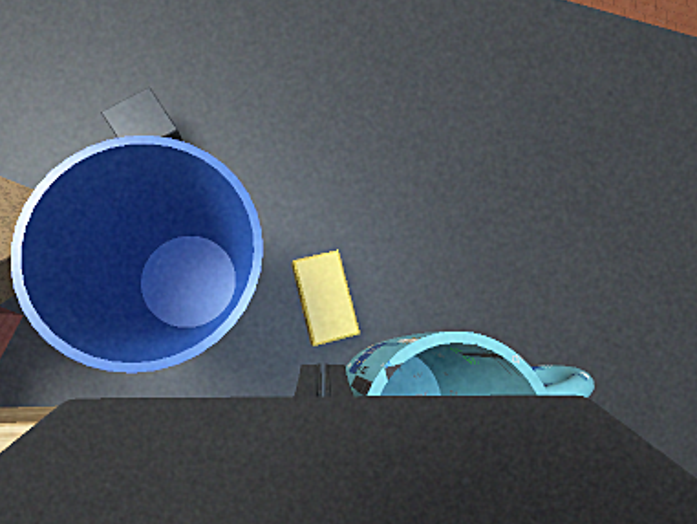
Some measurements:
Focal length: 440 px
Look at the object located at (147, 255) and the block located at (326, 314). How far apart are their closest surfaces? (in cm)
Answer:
Approx. 2.7 cm.
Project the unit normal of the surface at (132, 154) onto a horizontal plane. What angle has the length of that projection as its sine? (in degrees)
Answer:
Approx. 83°.
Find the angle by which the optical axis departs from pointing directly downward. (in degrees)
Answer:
Approx. 14°.
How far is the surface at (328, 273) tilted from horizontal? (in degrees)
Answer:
Approx. 0°.
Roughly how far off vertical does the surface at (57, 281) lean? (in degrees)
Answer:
Approx. 7°.
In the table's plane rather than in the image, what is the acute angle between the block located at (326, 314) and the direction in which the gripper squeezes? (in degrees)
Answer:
Approx. 76°.
